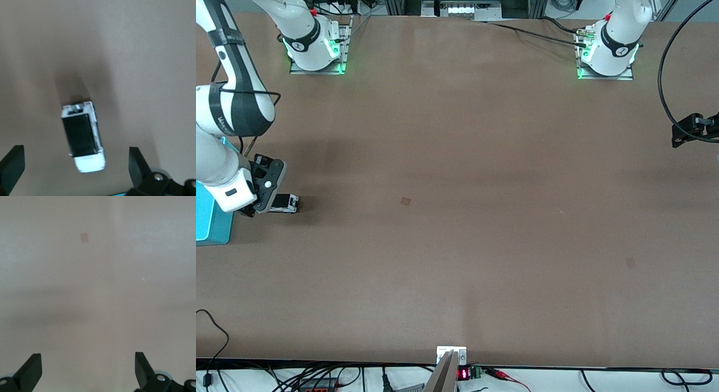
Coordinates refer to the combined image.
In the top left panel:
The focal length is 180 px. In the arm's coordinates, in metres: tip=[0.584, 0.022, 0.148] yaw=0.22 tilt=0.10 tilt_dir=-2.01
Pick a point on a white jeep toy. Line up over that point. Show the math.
White jeep toy: at (81, 136)
Where the gripper would land: (86, 113)
Offset right in the picture ≈ -0.007 m
Offset up in the picture ≈ -0.037 m
Picture right, in the arm's axes = (cos(yaw), sin(yaw)) = (cos(0.22), sin(0.22)) = (0.976, 0.218)
Picture up, in the arm's axes = (-sin(yaw), cos(yaw)) = (-0.218, 0.976)
Move = offset right × picture right + offset up × picture up = -0.007 × (0.976, 0.218) + (-0.037) × (-0.218, 0.976) = (0.001, -0.038) m
New position = tip + move = (0.584, 0.022) + (0.001, -0.038) = (0.585, -0.016) m
Distance to move = √(0.001² + (-0.038)²) = 0.038 m
Lined up before moving (within 0.02 m)? 0.038 ≥ 0.02, so no
